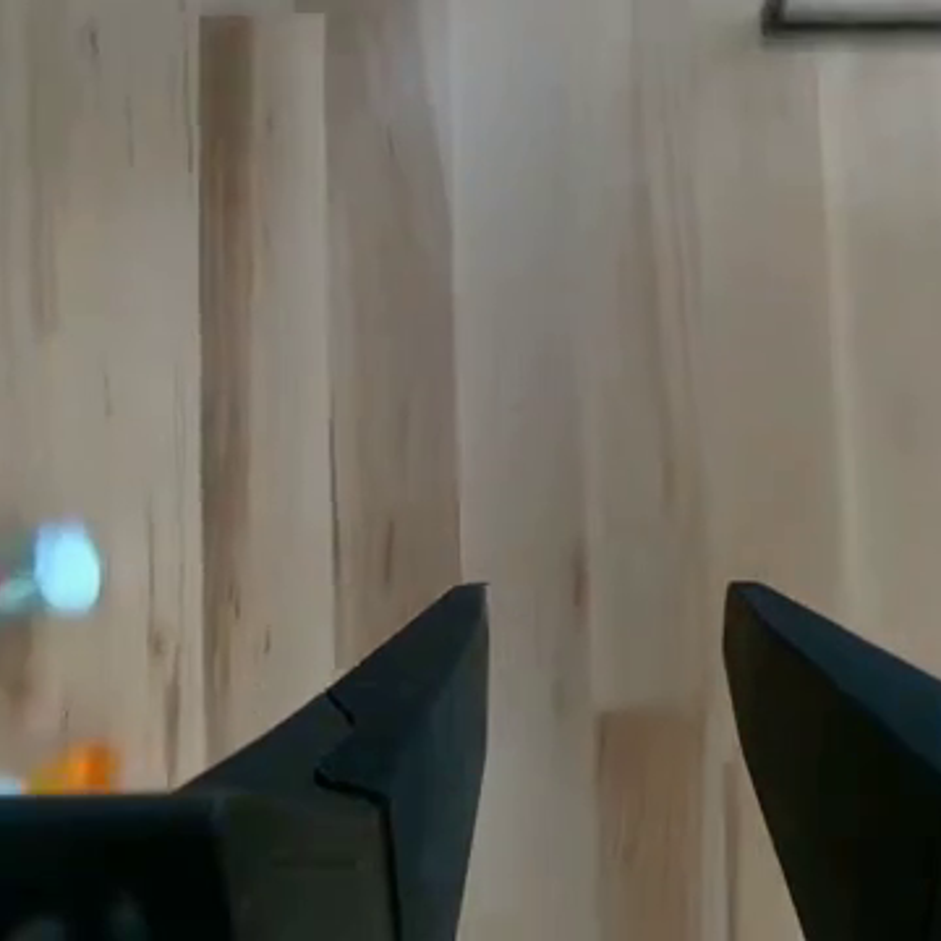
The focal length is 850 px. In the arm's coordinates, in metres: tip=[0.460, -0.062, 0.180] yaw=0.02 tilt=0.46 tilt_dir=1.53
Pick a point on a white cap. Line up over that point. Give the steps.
White cap: at (66, 552)
Spot straight below the gripper: (556, 578)
Error right in the image ≈ -0.156 m
Error up in the image ≈ 0.007 m
Image right, in the arm's axes = (cos(yaw), sin(yaw)) = (cos(0.02), sin(0.02)) = (1.000, 0.020)
Image up, in the arm's axes = (-sin(yaw), cos(yaw)) = (-0.020, 1.000)
Move = error right · image right + error up · image up = -0.156 · (1.000, 0.020) + 0.007 · (-0.020, 1.000) = (-0.156, 0.004) m
New position = tip + move = (0.460, -0.062) + (-0.156, 0.004) = (0.304, -0.058) m
Distance to move = √((-0.156)² + 0.004²) = 0.156 m
Already lined up (within 0.02 m)? 0.156 ≥ 0.02, so no
